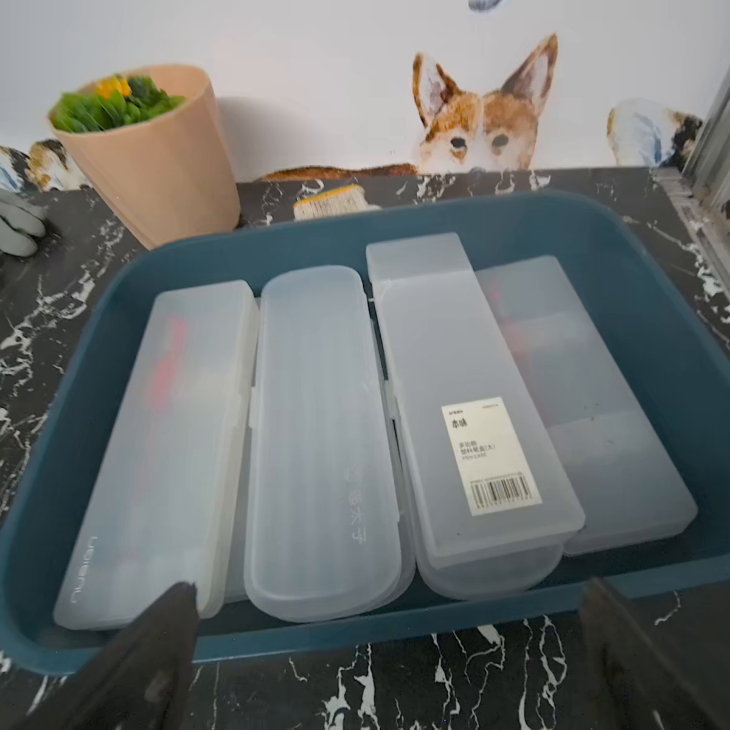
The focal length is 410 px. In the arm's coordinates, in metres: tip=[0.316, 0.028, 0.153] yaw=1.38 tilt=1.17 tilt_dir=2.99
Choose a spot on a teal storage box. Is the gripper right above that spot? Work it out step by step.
Teal storage box: at (718, 434)
Where the gripper would land: (417, 676)
Offset right in the picture ≈ 0.153 m
Offset up in the picture ≈ 0.085 m
Picture right, in the arm's axes = (cos(yaw), sin(yaw)) = (cos(1.38), sin(1.38)) = (0.190, 0.982)
Picture up, in the arm's axes = (-sin(yaw), cos(yaw)) = (-0.982, 0.190)
Move = offset right × picture right + offset up × picture up = 0.153 × (0.190, 0.982) + 0.085 × (-0.982, 0.190) = (-0.054, 0.166) m
New position = tip + move = (0.316, 0.028) + (-0.054, 0.166) = (0.262, 0.194) m
Length of the move = √((-0.054)² + 0.166²) = 0.175 m
Lined up (within 0.02 m)? 0.175 ≥ 0.02, so no
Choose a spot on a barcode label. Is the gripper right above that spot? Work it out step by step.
Barcode label: at (486, 447)
Where the gripper would land: (417, 676)
Offset right in the picture ≈ 0.040 m
Offset up in the picture ≈ 0.079 m
Picture right, in the arm's axes = (cos(yaw), sin(yaw)) = (cos(1.38), sin(1.38)) = (0.190, 0.982)
Picture up, in the arm's axes = (-sin(yaw), cos(yaw)) = (-0.982, 0.190)
Move = offset right × picture right + offset up × picture up = 0.040 × (0.190, 0.982) + 0.079 × (-0.982, 0.190) = (-0.070, 0.054) m
New position = tip + move = (0.316, 0.028) + (-0.070, 0.054) = (0.246, 0.082) m
Length of the move = √((-0.070)² + 0.054²) = 0.088 m
Lined up (within 0.02 m)? 0.088 ≥ 0.02, so no
